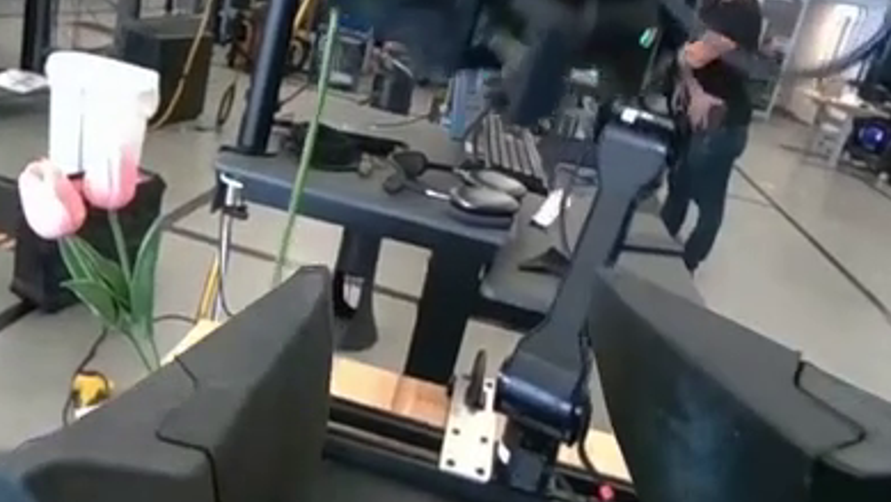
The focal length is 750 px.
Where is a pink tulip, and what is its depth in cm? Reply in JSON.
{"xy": [53, 205], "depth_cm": 44.5}
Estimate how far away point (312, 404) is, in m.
0.088
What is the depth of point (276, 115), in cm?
122.9
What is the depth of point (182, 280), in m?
2.722
